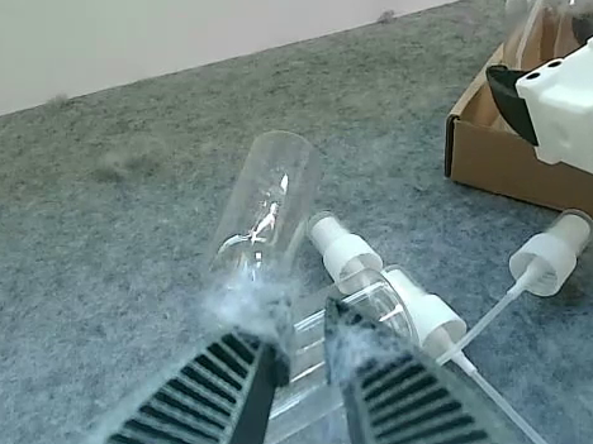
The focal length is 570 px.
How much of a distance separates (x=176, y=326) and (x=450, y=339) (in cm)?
12.3

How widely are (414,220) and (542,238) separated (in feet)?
0.215

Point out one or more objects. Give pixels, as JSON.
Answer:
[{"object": "open bottle", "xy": [265, 208]}]

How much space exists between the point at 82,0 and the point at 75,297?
23.2 cm

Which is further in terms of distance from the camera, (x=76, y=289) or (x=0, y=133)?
(x=0, y=133)

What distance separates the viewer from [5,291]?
0.299 meters

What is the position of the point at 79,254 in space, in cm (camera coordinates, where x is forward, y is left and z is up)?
(31.2, 11.7, -1.8)

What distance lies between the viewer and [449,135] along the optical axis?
29.6 centimetres

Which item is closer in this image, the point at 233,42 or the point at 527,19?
the point at 527,19

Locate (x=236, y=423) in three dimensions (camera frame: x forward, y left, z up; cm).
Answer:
(9.4, 1.0, -3.3)

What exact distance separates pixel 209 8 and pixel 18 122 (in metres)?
0.165

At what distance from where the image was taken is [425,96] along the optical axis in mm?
384

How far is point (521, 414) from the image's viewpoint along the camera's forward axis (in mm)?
213

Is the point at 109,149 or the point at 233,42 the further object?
the point at 233,42

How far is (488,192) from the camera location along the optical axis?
0.999 feet

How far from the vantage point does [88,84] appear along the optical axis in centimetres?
44.4

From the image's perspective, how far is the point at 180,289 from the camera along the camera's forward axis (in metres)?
0.283

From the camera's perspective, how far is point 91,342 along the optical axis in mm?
266
